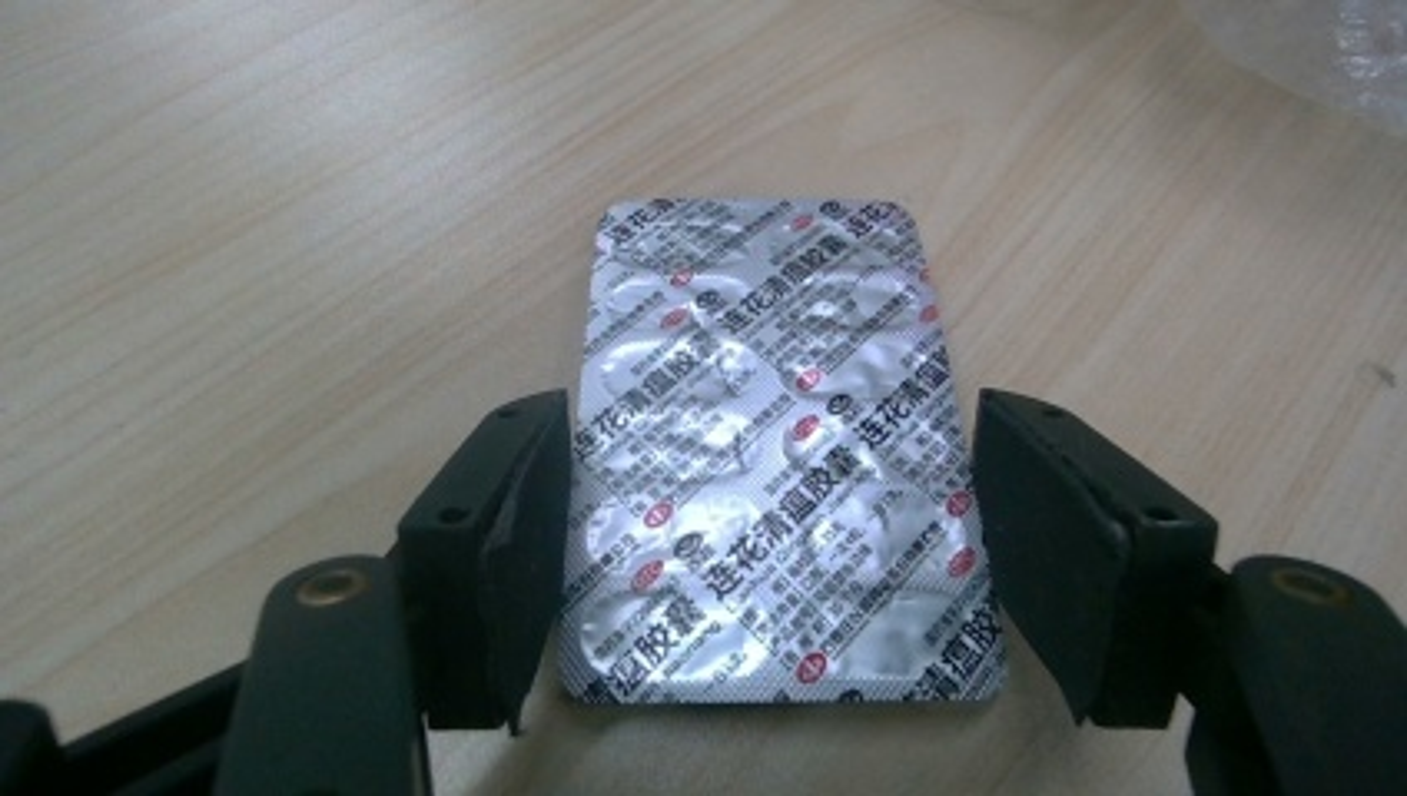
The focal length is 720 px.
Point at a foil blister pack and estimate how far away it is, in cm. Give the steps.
Position in the image: (778, 582)
Opposite edges: (575, 451), (963, 451)
Span in the image = 963 - 575 = 388 px
Actual span ~ 5.0 cm
Depth = focal length * actual span / span in the image = 720 * 5.0 / 388 = 9.3 cm
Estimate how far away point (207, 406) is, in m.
0.119
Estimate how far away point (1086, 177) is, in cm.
14.6
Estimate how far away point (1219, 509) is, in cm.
11.0
